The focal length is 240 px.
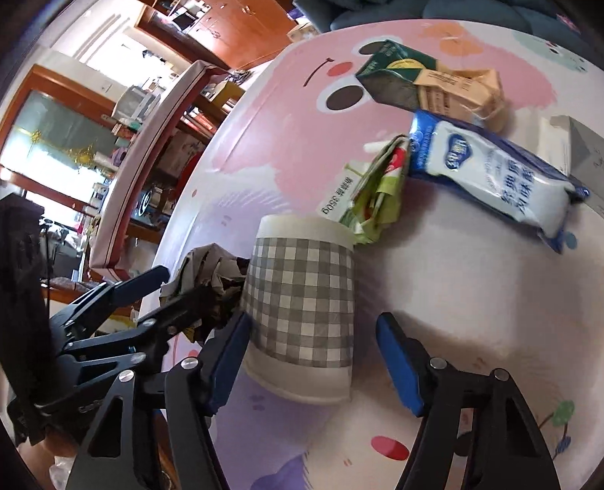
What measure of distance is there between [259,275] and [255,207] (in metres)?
0.10

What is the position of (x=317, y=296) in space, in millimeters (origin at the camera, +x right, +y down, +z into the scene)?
(7, 23, 105)

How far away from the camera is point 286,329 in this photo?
0.10 m

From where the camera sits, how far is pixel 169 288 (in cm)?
14.4

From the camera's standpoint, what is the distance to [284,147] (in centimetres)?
21.0

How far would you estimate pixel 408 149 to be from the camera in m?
0.11

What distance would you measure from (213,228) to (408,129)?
0.20 m

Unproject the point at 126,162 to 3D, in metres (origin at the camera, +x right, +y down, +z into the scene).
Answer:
(-0.813, -0.397, 0.815)

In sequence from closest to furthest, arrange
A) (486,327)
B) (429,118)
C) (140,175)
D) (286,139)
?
(486,327) → (429,118) → (286,139) → (140,175)

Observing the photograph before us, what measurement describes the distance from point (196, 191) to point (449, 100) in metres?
0.30

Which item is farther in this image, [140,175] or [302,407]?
[140,175]

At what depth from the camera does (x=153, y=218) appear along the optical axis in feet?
4.36

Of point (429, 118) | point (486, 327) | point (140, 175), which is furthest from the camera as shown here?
point (140, 175)

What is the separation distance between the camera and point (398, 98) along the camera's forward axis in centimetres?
12.2

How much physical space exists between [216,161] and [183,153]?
164.8 cm

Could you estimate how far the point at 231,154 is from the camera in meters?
0.27

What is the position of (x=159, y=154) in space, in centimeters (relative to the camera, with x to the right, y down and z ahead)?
(-107.9, -70.2, 144.7)

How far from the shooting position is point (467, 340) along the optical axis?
8.6 centimetres

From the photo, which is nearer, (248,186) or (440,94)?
(440,94)

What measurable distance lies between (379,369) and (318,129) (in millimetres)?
192

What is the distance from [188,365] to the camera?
2.81 inches

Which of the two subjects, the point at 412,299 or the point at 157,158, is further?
the point at 157,158

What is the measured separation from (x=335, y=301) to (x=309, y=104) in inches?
8.22
